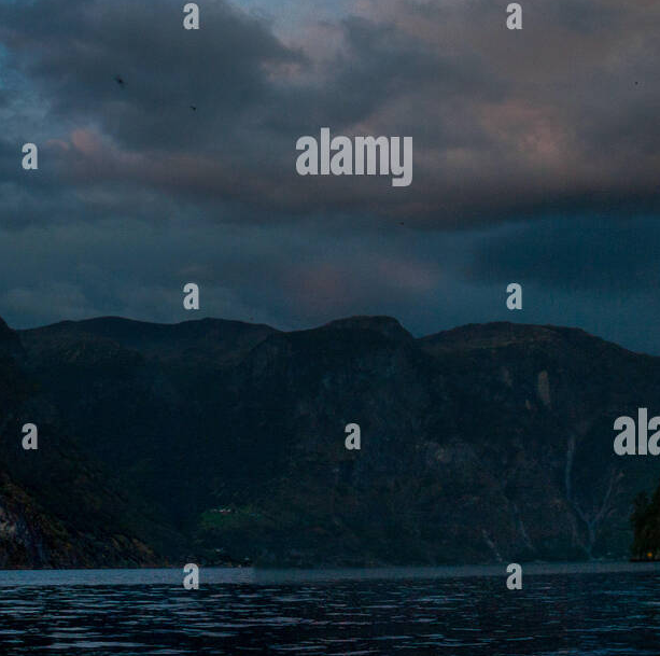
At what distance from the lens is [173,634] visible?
49.8 m

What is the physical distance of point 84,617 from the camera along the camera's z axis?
209 feet

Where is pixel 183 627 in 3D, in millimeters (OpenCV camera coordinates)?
(-7006, 14217, 55171)

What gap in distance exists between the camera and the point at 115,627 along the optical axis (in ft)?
182

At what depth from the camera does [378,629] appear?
5203cm

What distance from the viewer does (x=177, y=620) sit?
6124 centimetres

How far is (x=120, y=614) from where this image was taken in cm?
6861

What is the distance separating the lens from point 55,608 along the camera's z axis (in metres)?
75.1

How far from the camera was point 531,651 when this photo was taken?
3874cm

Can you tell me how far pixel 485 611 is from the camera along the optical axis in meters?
68.6

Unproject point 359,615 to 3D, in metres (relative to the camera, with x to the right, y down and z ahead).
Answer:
(1.71, 16.34, 65.71)
